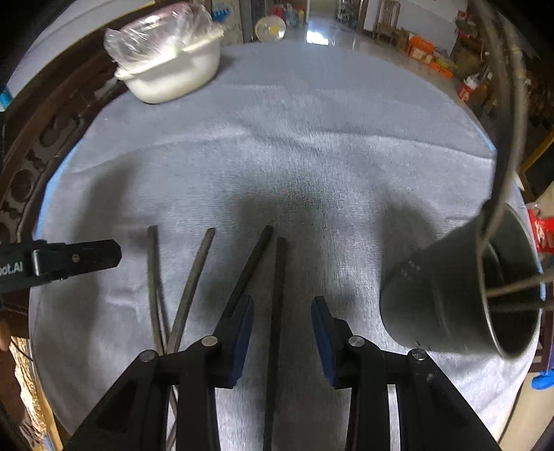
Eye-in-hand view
Less than 10cm between the lens and point (175, 178)? Reply YES or NO. -> NO
What distance separates point (332, 116) from point (182, 142) in cm? -> 17.6cm
I need to know which is nearer the camera, point (132, 161) or point (240, 92). -> point (132, 161)
what's the real distance point (132, 161) to point (154, 175)
Report lengths in cm. -> 5.5cm
Is point (332, 116) nearer the camera than point (154, 175), or is it the reverse? -> point (154, 175)
